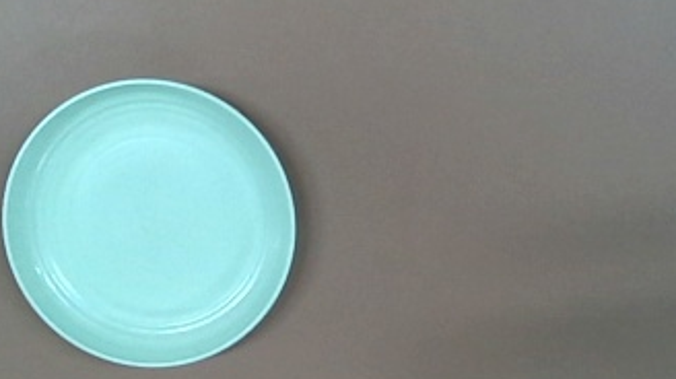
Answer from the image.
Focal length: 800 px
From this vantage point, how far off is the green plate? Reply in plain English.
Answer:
Its depth is about 0.561 meters.
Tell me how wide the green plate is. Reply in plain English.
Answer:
roughly 0.199 meters
